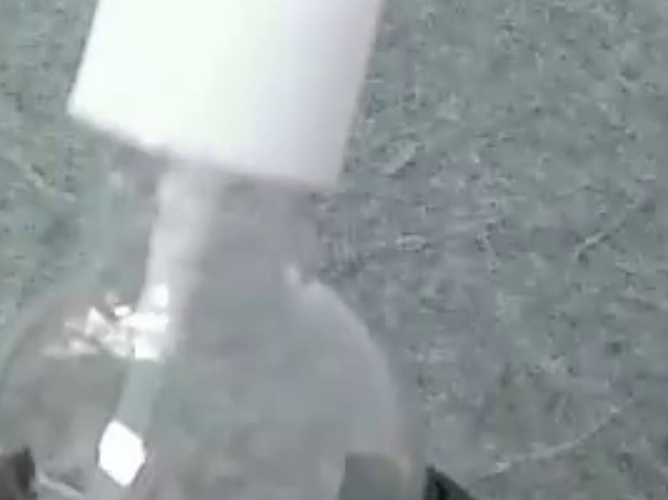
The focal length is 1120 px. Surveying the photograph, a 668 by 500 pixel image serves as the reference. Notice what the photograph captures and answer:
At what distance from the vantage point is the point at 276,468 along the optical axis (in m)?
0.10

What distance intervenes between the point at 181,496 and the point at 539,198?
31.1cm

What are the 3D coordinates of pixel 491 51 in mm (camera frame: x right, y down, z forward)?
(59, -75, 436)

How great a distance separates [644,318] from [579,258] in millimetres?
29

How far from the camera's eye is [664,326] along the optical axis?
374 millimetres

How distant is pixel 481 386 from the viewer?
0.36 metres

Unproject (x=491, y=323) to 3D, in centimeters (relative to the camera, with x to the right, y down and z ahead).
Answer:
(5.1, 2.4, 37.1)

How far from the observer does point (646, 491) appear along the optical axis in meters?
0.34

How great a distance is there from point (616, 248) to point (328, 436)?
0.30 metres

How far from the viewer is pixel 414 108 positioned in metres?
0.42

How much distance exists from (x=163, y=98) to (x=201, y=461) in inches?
1.32

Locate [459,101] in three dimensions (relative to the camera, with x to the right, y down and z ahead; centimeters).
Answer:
(4.6, -5.5, 42.2)

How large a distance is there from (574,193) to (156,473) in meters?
0.32

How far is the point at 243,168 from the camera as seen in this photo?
4.05 inches

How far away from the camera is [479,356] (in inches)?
14.32

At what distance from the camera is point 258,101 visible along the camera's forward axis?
0.336 ft

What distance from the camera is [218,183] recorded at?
104 mm
